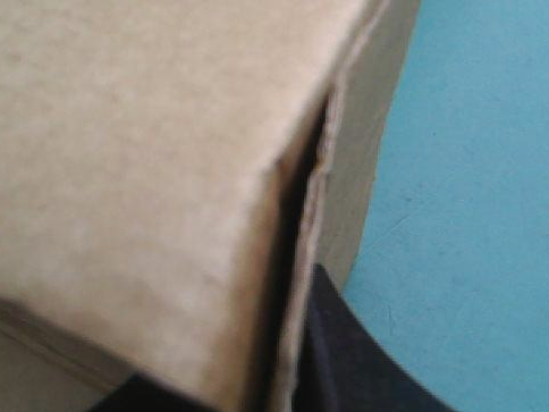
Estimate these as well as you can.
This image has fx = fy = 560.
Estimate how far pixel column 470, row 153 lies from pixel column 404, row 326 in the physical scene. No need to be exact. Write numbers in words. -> nine centimetres
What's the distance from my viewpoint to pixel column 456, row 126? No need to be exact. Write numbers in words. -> twenty-seven centimetres
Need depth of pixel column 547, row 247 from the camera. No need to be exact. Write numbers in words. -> twenty-five centimetres
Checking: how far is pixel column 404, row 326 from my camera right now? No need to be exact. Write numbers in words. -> twenty-four centimetres
